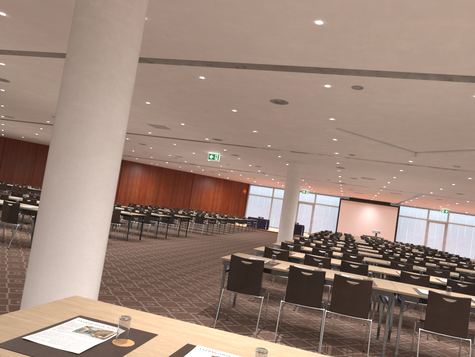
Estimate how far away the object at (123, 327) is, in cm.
191.1
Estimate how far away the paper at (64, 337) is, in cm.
192.2
